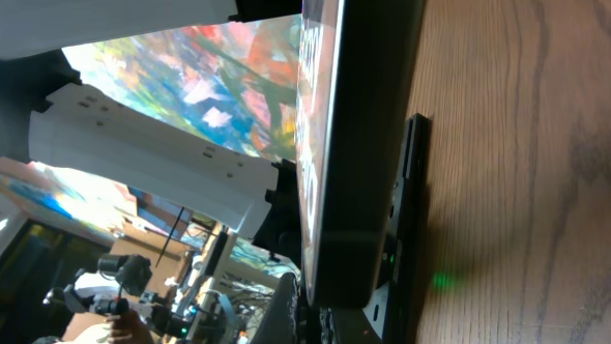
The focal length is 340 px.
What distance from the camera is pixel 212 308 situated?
132.2cm

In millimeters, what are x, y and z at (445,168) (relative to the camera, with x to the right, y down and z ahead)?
(154, -4, 370)

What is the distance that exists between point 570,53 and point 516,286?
20.3cm

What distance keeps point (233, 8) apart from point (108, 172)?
0.547 ft

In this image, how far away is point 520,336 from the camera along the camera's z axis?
0.224 meters

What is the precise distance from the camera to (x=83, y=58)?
1.193 m

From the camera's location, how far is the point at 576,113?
10.12 inches

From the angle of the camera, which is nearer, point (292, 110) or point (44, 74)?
point (44, 74)

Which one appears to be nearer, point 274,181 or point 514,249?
point 514,249

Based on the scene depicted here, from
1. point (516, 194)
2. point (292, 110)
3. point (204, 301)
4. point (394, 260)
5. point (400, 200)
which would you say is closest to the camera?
point (516, 194)

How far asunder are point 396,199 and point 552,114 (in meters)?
0.168

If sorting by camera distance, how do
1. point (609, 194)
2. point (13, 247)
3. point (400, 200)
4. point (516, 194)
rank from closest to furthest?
1. point (609, 194)
2. point (516, 194)
3. point (400, 200)
4. point (13, 247)

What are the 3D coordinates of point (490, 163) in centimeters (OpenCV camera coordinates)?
(17.2, -0.8, 31.4)

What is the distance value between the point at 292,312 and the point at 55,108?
10.36 inches

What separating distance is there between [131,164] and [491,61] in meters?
0.383

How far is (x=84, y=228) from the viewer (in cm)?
358.7

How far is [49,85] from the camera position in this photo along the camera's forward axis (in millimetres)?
252

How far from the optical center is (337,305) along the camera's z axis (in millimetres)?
61

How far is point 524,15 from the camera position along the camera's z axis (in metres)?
0.361

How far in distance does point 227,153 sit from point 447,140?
0.816 ft

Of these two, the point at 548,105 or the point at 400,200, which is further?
the point at 400,200

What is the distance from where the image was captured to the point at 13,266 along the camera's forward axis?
3.872 metres

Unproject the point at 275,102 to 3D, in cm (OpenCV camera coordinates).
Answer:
(-9.6, -22.7, 109.6)
